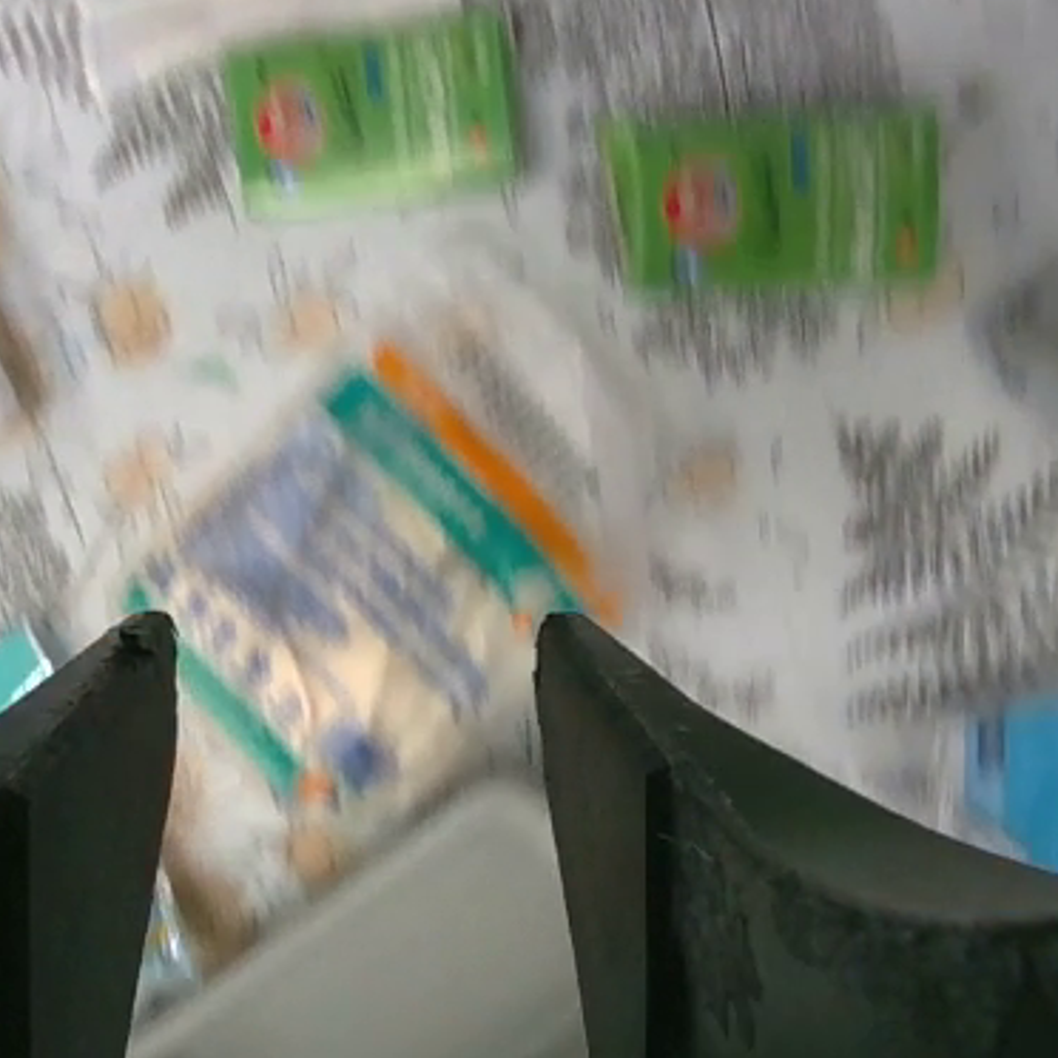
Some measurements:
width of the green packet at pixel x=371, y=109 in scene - 1.4 inches
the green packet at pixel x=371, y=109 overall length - 2.3 inches
